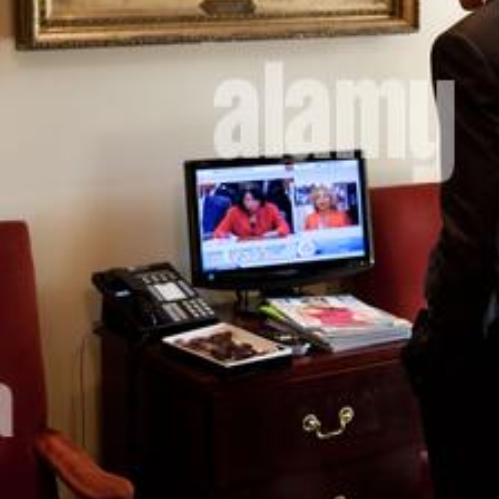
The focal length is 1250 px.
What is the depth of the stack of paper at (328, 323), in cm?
275.0
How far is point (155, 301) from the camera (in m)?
2.697
